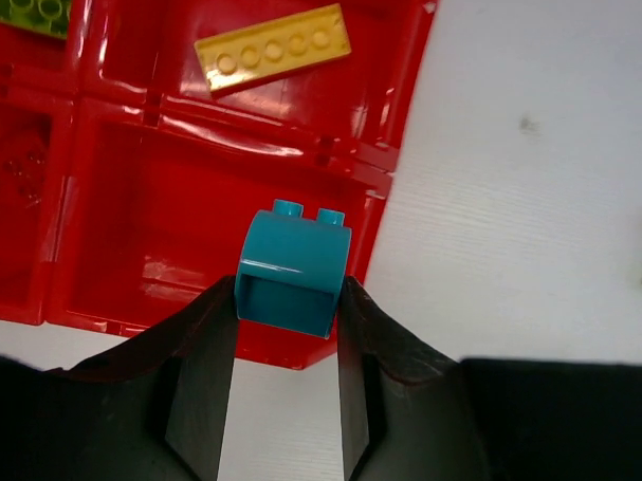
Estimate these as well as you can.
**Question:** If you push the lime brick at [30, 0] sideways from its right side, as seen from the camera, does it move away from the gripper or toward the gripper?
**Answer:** away from the gripper

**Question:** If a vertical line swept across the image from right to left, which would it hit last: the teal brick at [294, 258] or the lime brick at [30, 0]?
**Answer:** the lime brick

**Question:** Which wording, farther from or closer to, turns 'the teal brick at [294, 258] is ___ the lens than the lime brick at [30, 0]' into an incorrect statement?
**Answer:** farther from

